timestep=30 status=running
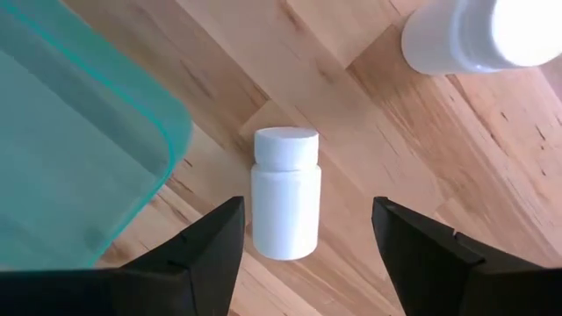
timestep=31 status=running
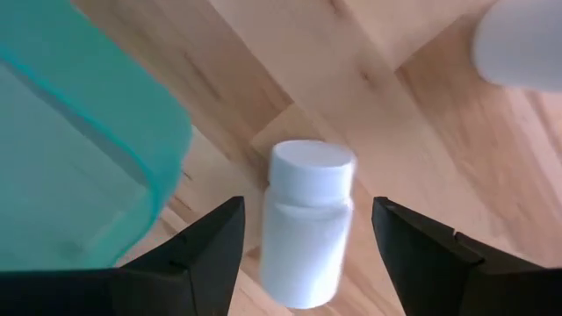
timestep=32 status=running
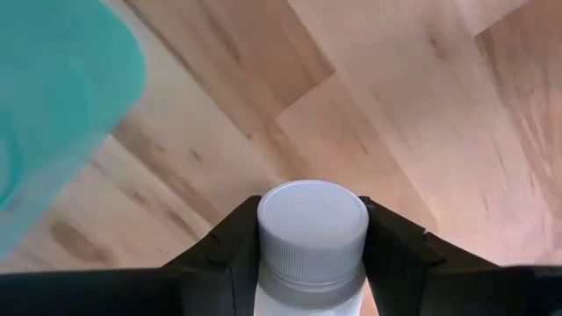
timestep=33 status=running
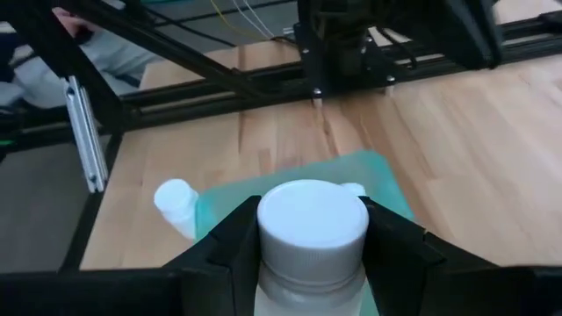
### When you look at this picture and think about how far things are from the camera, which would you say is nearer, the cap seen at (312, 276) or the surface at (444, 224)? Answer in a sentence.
Between the cap seen at (312, 276) and the surface at (444, 224), the one closer to the camera is the cap seen at (312, 276).

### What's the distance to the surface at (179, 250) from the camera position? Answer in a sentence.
In this image, the depth of the surface at (179, 250) is roughly 314mm.

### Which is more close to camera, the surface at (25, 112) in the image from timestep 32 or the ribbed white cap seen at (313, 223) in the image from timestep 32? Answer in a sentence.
For the surface at (25, 112) in the image from timestep 32 versus the ribbed white cap seen at (313, 223) in the image from timestep 32, closer to the camera is the ribbed white cap seen at (313, 223) in the image from timestep 32.

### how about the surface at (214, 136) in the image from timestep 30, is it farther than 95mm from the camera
yes

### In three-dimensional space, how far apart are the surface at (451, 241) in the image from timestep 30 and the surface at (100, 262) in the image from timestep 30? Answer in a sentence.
The direct distance between the surface at (451, 241) in the image from timestep 30 and the surface at (100, 262) in the image from timestep 30 works out to 221mm.

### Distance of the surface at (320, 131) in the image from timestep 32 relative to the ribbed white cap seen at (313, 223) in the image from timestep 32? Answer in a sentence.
Between the ribbed white cap seen at (313, 223) in the image from timestep 32 and the surface at (320, 131) in the image from timestep 32, the distance is 45mm.

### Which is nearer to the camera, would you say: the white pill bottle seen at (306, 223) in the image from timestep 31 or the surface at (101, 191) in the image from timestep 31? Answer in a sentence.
Weighing the white pill bottle seen at (306, 223) in the image from timestep 31 against the surface at (101, 191) in the image from timestep 31 for camera distance, the nearer is the white pill bottle seen at (306, 223) in the image from timestep 31.

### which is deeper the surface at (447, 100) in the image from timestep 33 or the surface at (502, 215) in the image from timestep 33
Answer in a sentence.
Comparing how far the surface at (447, 100) in the image from timestep 33 and the surface at (502, 215) in the image from timestep 33 are from the camera, the farther is the surface at (447, 100) in the image from timestep 33.

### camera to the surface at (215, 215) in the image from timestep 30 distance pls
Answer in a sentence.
Looking through the camera, the surface at (215, 215) in the image from timestep 30 is about 87mm away.

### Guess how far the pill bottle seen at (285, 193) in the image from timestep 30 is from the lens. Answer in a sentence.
From the lens, the pill bottle seen at (285, 193) in the image from timestep 30 is about 152mm away.

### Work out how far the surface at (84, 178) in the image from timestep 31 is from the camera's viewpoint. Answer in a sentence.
Along the camera's viewing axis, the surface at (84, 178) in the image from timestep 31 is 148mm out.

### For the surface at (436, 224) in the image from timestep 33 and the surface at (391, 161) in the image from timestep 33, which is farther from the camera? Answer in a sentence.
Of the surface at (436, 224) in the image from timestep 33 and the surface at (391, 161) in the image from timestep 33, the one with the larger depth is the surface at (391, 161) in the image from timestep 33.

